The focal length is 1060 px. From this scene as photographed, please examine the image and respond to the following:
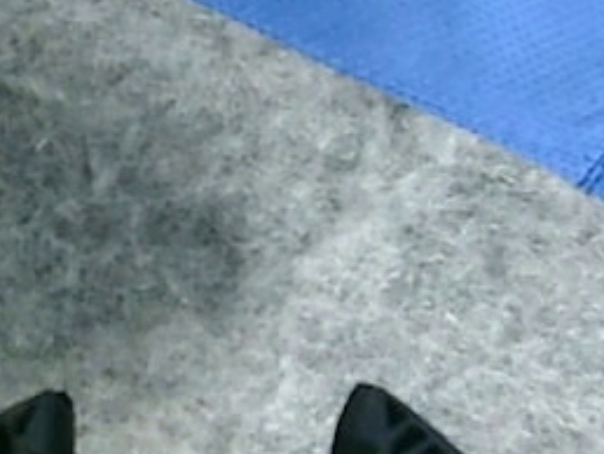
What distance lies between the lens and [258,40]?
163 millimetres

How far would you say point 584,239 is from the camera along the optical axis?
169 millimetres

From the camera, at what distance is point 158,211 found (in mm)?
158

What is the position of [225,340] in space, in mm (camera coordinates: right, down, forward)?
(-11, 17, 158)

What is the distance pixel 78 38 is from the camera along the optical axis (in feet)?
0.520

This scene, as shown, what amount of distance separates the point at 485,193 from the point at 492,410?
3.3cm

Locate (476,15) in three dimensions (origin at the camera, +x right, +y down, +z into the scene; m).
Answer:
(0.025, -0.031, 0.159)

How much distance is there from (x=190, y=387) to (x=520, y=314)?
0.051m

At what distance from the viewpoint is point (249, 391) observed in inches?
6.20

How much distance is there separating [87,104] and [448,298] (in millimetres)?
62

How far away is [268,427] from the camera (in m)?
0.157

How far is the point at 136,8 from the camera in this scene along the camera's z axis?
0.526 feet

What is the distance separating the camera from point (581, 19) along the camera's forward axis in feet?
0.529

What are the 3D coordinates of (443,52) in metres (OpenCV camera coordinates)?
(0.020, -0.025, 0.158)

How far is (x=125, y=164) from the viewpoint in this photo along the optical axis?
0.517 ft

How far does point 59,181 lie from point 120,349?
0.027 meters
